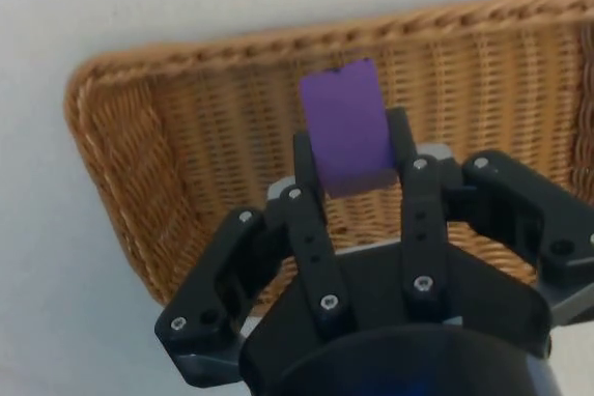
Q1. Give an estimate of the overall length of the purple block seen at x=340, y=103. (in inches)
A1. It measures roughly 1.6 inches.

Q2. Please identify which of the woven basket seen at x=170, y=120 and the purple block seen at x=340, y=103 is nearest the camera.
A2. Pretty sure it's the purple block.

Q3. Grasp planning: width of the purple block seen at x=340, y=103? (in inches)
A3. The purple block seen at x=340, y=103: about 1.0 inches.

